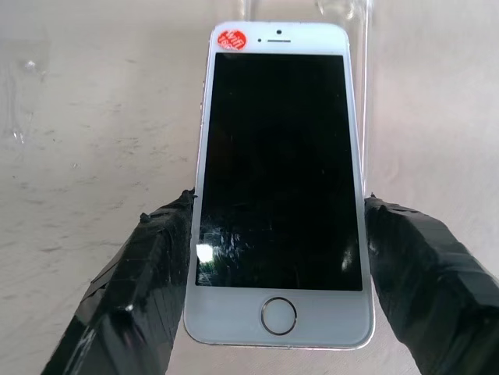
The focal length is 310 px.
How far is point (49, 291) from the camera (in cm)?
11.2
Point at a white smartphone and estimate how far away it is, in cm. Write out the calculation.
Position in the image: (277, 167)
Edge pixels: (196, 180), (362, 188)
Size in the image = √((362 − 196)² + (188 − 180)²) = 166 px
True size ≈ 5.4 cm
Depth = focal length × true size ÷ size in the image = 310 × 5.4 ÷ 166 = 10.1 cm
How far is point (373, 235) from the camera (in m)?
0.092
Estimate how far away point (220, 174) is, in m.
0.102
